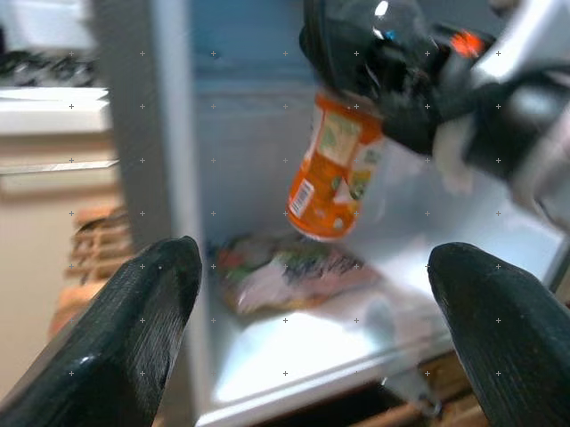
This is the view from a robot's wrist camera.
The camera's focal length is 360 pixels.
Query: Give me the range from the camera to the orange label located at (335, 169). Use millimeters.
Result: 243
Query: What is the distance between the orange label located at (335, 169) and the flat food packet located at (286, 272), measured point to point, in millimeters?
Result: 125
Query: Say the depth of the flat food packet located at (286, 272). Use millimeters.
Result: 331
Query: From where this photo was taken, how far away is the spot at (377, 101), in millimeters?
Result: 186
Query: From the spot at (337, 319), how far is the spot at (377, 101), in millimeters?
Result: 212
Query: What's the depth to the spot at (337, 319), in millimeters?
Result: 331
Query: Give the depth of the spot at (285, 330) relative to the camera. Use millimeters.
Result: 316
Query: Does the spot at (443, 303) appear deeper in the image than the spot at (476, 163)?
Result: no
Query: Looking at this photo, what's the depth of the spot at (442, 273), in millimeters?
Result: 94
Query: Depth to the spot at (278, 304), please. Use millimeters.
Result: 323
